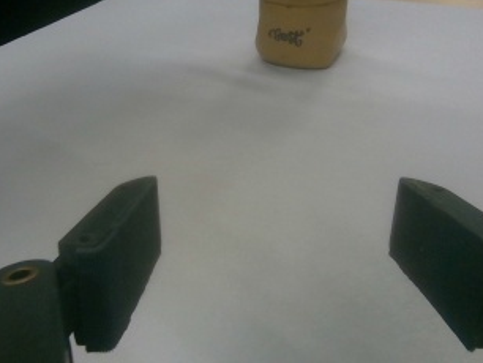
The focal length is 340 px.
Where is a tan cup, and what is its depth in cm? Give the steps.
Position in the image: (302, 26)
Endpoints: (258, 24), (346, 27)
Apparent size = sqrt((346 - 258)^2 + (27 - 24)^2) = 88 px
True size: about 7.8 cm
Depth = focal length * true size / apparent size = 340 * 7.8 / 88 = 30.1 cm
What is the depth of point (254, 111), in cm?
27.9
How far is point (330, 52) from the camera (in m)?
0.303
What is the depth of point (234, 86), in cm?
31.1
